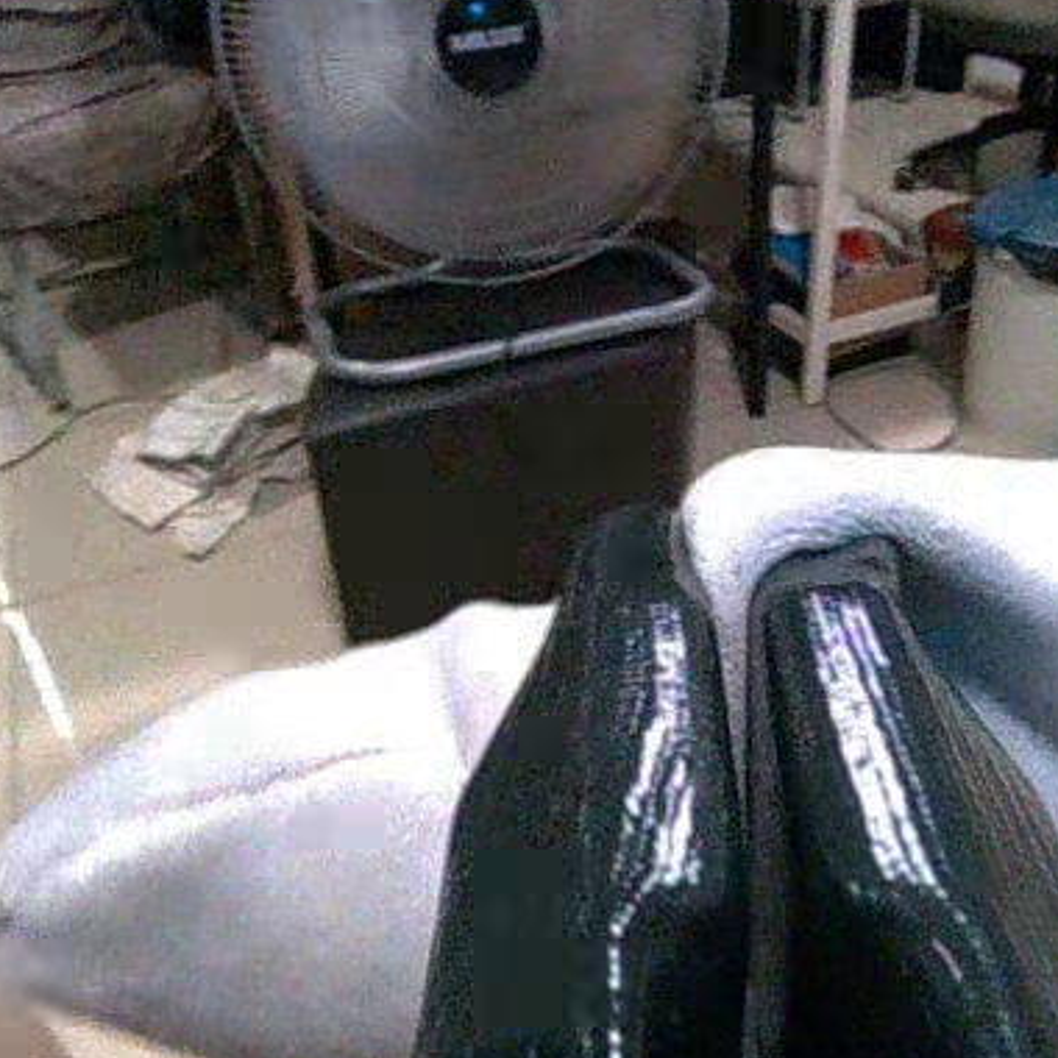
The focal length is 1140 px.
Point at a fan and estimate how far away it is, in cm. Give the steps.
Location: (469, 1)
Endpoints: (224, 80), (719, 80)
Span in the image = 719 - 224 = 495 px
Real span: about 43.4 cm
Depth = focal length * real span / span in the image = 1140 * 43.4 / 495 = 100.0 cm
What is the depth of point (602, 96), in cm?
101.0
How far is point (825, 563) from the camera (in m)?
0.083
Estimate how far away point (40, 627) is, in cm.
121.0
